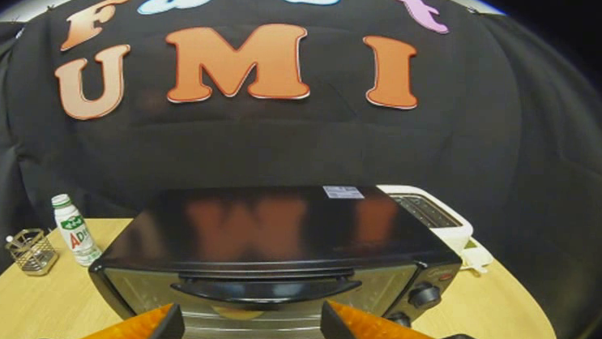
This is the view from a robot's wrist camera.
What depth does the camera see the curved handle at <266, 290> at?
8 inches
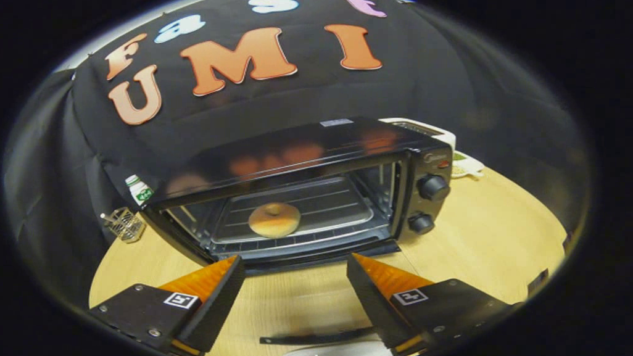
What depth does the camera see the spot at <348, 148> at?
9 inches
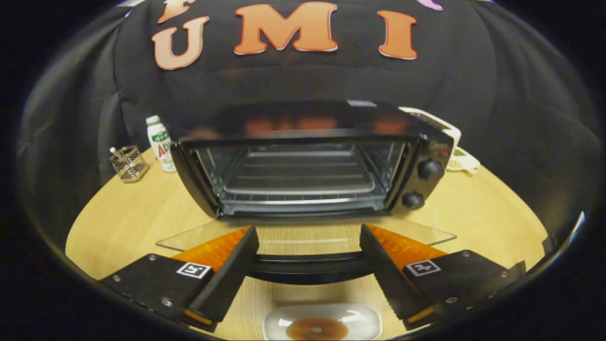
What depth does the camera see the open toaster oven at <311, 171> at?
15 inches
